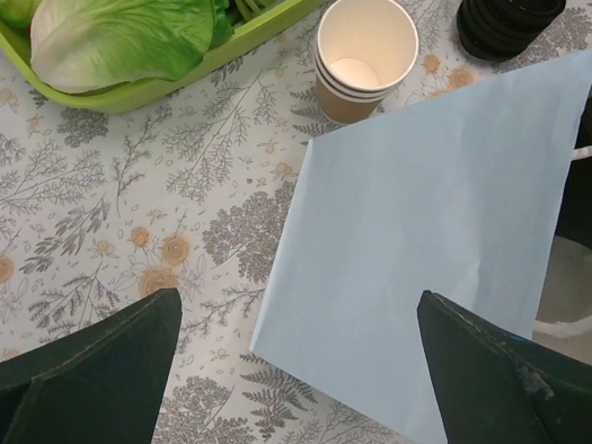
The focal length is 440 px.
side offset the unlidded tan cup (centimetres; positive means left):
-6.1
